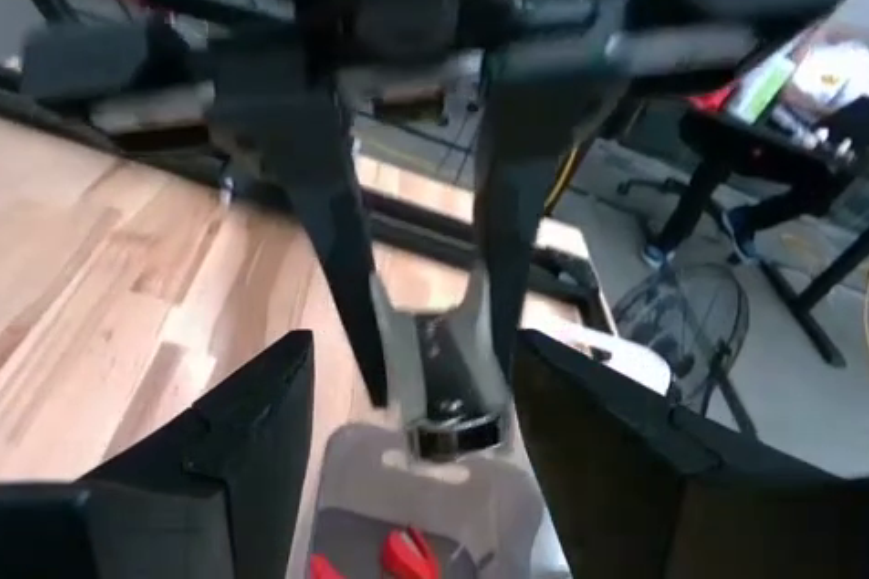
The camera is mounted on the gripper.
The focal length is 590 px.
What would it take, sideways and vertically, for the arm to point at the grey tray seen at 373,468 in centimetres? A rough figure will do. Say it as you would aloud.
left: one centimetre, down: twenty centimetres

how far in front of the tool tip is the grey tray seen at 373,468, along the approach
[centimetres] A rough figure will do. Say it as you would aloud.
twenty-one centimetres

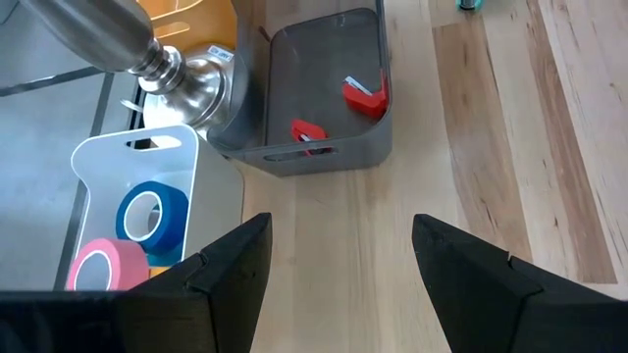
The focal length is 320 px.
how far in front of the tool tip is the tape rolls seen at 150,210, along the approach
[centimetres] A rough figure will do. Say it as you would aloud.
fifteen centimetres

